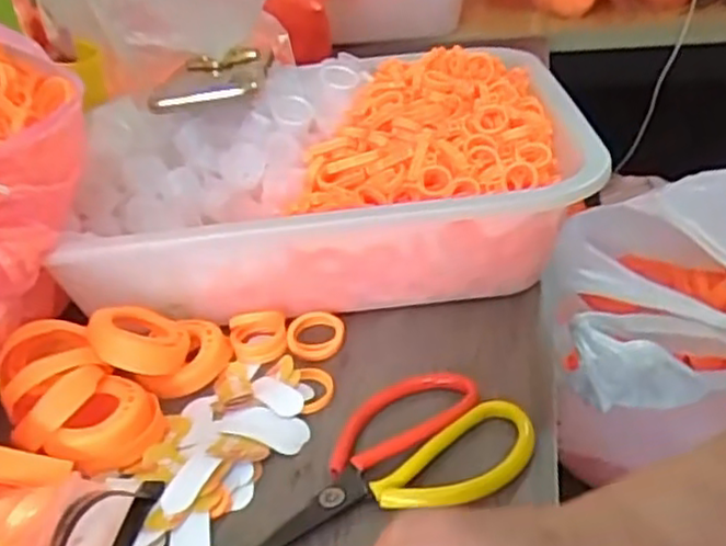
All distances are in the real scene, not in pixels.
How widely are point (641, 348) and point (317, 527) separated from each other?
26.0 centimetres

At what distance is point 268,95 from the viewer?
0.547 m

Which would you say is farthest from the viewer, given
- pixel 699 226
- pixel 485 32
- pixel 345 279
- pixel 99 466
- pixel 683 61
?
pixel 485 32

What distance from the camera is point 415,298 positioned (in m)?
0.497

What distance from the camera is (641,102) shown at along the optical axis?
0.953m

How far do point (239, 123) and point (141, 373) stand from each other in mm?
200

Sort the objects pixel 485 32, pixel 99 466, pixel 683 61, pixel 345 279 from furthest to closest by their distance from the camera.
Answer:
1. pixel 485 32
2. pixel 683 61
3. pixel 345 279
4. pixel 99 466

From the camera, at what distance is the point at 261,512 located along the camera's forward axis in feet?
1.231

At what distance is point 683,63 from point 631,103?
7.3 centimetres

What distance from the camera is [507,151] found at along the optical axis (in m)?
0.515

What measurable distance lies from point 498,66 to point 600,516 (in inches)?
16.63

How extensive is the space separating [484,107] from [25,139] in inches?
11.51

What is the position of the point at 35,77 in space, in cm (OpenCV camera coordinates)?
(-22.7, -13.5, 53.7)

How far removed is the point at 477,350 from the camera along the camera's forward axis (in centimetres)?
46.8

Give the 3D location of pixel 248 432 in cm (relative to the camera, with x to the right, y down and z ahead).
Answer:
(-6.2, 8.6, 41.4)

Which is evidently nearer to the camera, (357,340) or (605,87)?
(357,340)

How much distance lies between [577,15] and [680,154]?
0.224 meters

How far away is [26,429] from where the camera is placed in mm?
401

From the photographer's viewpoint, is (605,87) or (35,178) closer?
(35,178)

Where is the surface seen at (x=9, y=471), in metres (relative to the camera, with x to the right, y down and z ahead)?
(-0.168, 0.094, 0.364)

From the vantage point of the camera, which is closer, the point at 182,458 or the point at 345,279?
the point at 182,458

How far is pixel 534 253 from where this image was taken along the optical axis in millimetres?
481

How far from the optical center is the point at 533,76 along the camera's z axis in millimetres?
585
